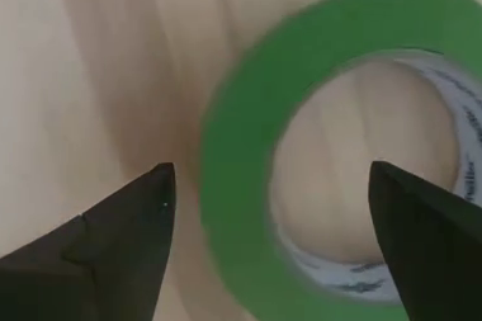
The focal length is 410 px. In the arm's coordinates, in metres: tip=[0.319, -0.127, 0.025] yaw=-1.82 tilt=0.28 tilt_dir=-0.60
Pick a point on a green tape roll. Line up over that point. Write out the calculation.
Green tape roll: pixel (387, 144)
Spot straight below the gripper: (269, 170)
Offset right in the image ≈ 0.049 m
Offset up in the image ≈ 0.003 m
Image right, in the arm's axes = (cos(yaw), sin(yaw)) = (cos(-1.82), sin(-1.82)) = (-0.247, -0.969)
Image up, in the arm's axes = (-sin(yaw), cos(yaw)) = (0.969, -0.247)
Move = offset right × image right + offset up × image up = 0.049 × (-0.247, -0.969) + 0.003 × (0.969, -0.247) = (-0.009, -0.048) m
Target = tip + move = (0.319, -0.127) + (-0.009, -0.048) = (0.310, -0.175) m
Length of the move = √((-0.009)² + (-0.048)²) = 0.049 m
Already lined up (within 0.02 m)? 0.049 ≥ 0.02, so no
